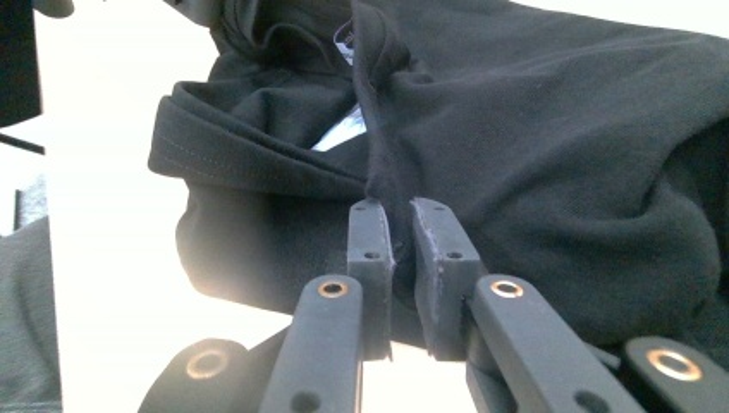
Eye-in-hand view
Input: depth of the surface at column 652, row 224
Output: 3.8 inches.
Input: depth of the surface at column 222, row 288
Output: 5.2 inches.
Input: depth of the surface at column 38, row 279
Output: 11.3 inches.
Input: depth of the surface at column 686, row 47
Output: 5.4 inches.
Input: depth of the surface at column 372, row 59
Output: 7.2 inches.
Input: depth of the surface at column 91, row 191
Output: 8.3 inches.
Input: How far apart, point to point, are the surface at column 652, row 224 and the surface at column 91, row 191?
Output: 10.1 inches.
Input: does the camera sit more than 14 inches from the surface at column 408, row 183
Output: Nope.
